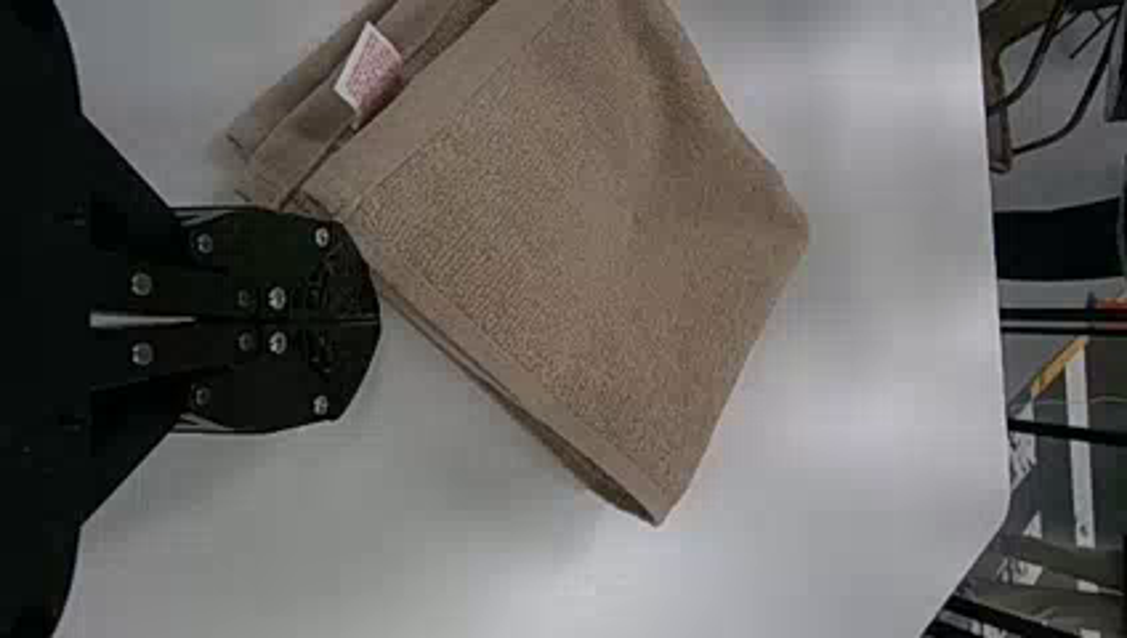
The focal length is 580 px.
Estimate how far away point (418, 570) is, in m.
0.22
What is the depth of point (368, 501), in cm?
21.0
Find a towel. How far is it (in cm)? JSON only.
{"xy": [599, 227], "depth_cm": 25.9}
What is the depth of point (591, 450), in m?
0.25
